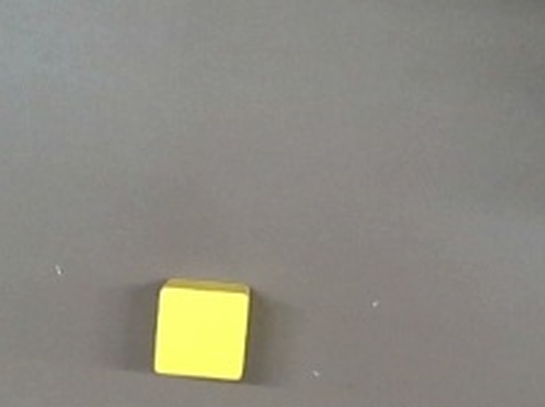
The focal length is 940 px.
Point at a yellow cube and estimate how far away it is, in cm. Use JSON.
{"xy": [204, 316], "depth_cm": 52.7}
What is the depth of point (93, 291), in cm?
56.8
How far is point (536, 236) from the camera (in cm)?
56.0
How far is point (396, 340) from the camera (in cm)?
57.3
